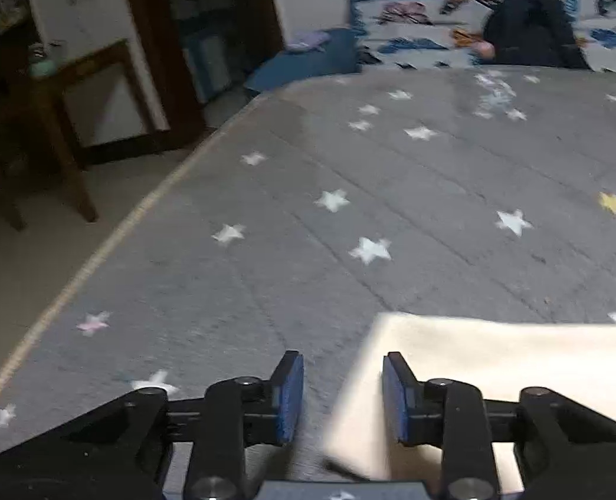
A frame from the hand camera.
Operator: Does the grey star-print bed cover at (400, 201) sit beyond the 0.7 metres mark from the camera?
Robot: no
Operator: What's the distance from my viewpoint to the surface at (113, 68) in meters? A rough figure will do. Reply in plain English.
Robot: Approximately 2.23 metres.
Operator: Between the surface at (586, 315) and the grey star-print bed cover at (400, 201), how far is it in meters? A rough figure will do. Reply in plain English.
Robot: Just about 0.15 metres.
